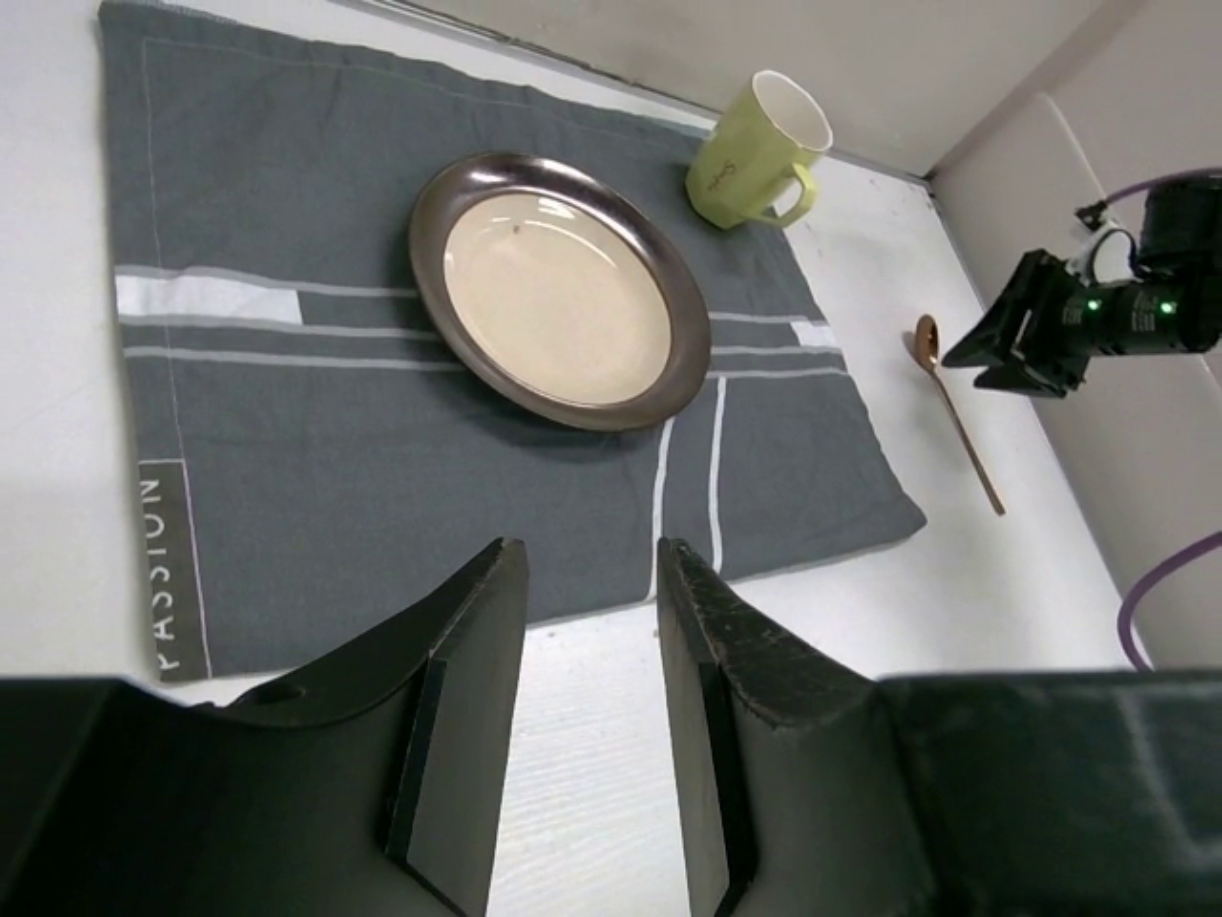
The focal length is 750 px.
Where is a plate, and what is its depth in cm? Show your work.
Location: (554, 287)
Edges: (439, 173), (676, 411)
Apparent size = sqrt((676 - 439)^2 + (411 - 173)^2) = 336 px
Real size: about 21.9 cm
Depth = focal length * real size / apparent size = 750 * 21.9 / 336 = 48.9 cm
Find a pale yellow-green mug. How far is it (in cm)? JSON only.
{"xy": [766, 144], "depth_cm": 57.6}
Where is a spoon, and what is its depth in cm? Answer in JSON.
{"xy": [927, 329], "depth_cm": 74.3}
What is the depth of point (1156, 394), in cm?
76.6
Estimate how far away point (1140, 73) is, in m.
0.775
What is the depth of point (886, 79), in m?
0.804
